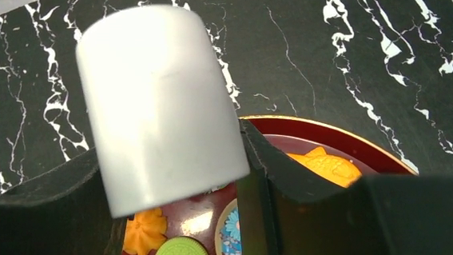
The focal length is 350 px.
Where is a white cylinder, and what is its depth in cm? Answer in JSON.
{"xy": [164, 120], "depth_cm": 9.6}
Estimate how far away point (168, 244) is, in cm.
26.8
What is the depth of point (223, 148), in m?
0.10
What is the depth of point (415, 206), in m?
0.03
